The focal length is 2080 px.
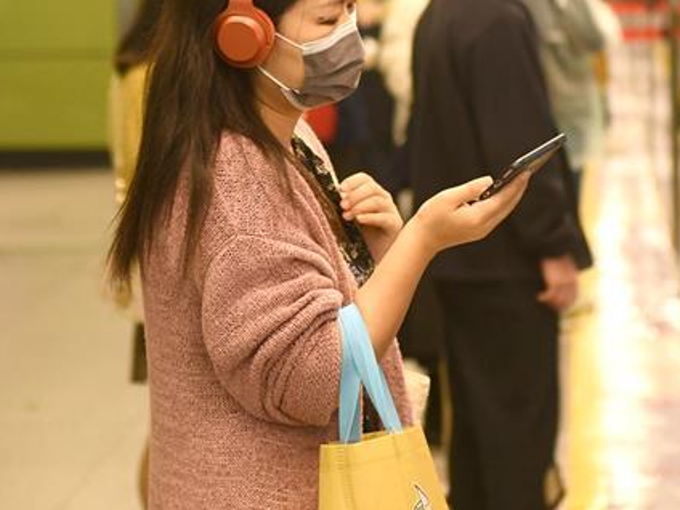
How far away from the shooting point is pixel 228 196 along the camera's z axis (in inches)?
90.3

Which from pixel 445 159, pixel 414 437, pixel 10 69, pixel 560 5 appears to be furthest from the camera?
pixel 10 69

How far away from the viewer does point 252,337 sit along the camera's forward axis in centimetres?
223

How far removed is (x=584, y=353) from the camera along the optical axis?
859cm

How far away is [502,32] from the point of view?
187 inches

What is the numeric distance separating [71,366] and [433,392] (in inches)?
94.9

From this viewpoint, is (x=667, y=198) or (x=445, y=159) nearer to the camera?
(x=445, y=159)

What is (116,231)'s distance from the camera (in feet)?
7.97

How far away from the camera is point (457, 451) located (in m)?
4.95

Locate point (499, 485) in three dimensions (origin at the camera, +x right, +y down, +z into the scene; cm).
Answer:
(37, 54, 487)

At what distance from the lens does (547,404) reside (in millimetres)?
4936

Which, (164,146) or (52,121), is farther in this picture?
(52,121)

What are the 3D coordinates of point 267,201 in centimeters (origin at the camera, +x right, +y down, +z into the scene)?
(-8, -6, 231)

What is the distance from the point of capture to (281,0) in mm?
2380

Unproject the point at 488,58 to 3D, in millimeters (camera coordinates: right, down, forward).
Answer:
(338, -449, 4725)

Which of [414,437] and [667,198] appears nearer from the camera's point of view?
[414,437]

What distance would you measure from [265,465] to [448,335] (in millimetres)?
2594

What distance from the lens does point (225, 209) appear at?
90.0 inches

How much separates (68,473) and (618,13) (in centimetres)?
1414

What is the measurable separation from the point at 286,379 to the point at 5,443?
16.7ft

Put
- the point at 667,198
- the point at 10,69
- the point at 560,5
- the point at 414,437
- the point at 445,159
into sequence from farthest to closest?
1. the point at 10,69
2. the point at 667,198
3. the point at 560,5
4. the point at 445,159
5. the point at 414,437

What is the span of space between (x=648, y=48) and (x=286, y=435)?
14.8 m

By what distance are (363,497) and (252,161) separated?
0.40 metres
